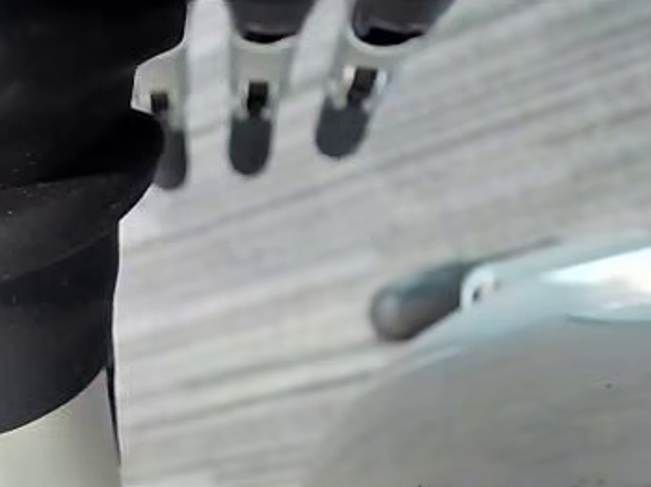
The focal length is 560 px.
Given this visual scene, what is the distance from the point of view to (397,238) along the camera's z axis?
581 mm

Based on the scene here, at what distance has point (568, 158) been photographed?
569 mm

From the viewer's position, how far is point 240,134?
212 millimetres

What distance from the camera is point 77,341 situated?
6.6cm

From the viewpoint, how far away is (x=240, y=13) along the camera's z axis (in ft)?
0.372

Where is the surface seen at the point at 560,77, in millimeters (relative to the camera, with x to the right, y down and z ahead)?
(212, -155, 578)

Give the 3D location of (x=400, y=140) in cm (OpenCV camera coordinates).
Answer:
(7.2, -10.4, 58.9)

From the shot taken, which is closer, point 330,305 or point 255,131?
point 255,131

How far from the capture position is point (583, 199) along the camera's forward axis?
564mm

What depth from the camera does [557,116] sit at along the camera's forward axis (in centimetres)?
57.4

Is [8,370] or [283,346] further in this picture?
[283,346]

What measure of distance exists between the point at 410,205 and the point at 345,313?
12.4 centimetres

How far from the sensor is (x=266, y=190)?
1.984 ft

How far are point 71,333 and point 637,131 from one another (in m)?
0.594

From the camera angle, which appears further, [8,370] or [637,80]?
[637,80]

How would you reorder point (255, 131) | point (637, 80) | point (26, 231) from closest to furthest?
point (26, 231) → point (255, 131) → point (637, 80)

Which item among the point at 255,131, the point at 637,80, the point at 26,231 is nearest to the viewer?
the point at 26,231

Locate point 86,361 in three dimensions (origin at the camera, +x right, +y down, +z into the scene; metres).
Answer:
(-0.031, 0.015, 0.069)

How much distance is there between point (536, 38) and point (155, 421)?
546 millimetres

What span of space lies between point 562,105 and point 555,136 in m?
0.030

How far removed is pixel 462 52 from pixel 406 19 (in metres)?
0.501

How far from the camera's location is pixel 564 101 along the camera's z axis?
1.885 feet

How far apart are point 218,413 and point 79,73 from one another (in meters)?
0.580
